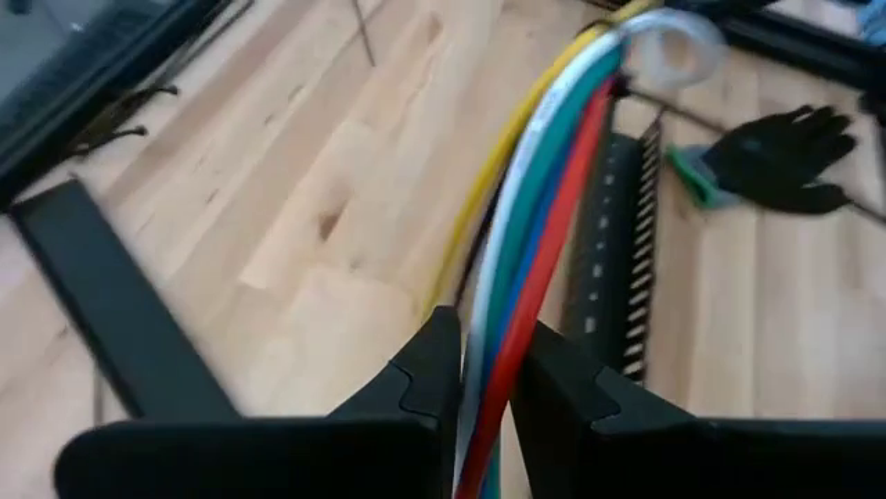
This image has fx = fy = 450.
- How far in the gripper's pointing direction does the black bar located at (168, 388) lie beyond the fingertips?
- Approx. 14.4 centimetres
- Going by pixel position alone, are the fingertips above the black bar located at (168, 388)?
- Yes
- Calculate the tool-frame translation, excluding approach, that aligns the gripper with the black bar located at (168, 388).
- Left: 19.2 centimetres, then down: 12.6 centimetres
